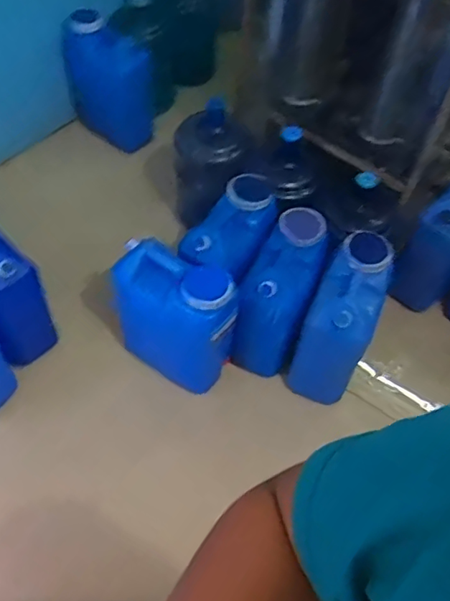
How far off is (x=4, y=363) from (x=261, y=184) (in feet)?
2.804

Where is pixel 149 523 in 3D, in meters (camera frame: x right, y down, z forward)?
(-0.199, 0.589, 1.428)

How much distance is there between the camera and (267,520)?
38.6 centimetres

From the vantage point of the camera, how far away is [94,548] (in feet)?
4.655

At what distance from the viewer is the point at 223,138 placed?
5.532ft

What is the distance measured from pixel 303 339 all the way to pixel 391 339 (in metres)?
0.293

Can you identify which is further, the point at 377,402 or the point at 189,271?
the point at 377,402

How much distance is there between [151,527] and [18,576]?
14.08 inches

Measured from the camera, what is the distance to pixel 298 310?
1485 millimetres

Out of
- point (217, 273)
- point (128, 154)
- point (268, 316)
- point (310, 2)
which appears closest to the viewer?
point (217, 273)

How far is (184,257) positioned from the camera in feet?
4.842

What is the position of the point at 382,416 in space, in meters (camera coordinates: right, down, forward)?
(0.455, 0.337, 1.577)

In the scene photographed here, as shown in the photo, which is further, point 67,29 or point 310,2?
point 67,29

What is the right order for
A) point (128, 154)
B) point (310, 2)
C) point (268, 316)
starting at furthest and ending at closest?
1. point (128, 154)
2. point (310, 2)
3. point (268, 316)

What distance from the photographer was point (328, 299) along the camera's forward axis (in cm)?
141.9

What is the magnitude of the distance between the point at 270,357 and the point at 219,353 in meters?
0.153

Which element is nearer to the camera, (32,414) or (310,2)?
(32,414)

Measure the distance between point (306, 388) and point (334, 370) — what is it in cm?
13.1

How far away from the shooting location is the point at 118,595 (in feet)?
4.583

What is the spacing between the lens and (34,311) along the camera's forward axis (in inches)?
57.80

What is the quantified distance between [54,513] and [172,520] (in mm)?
315

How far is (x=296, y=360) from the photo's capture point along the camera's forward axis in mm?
1605

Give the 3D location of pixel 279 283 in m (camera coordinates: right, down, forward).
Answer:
(0.141, -0.042, 1.426)
